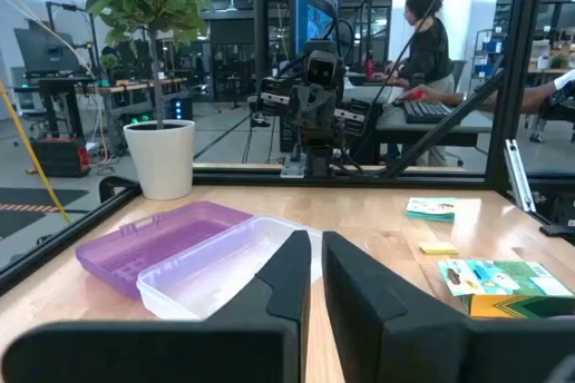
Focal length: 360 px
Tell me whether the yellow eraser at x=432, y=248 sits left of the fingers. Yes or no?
No.

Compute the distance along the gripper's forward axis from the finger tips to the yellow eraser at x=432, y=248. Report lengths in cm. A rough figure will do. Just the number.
34

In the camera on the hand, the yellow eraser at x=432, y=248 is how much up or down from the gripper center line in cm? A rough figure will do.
20 down

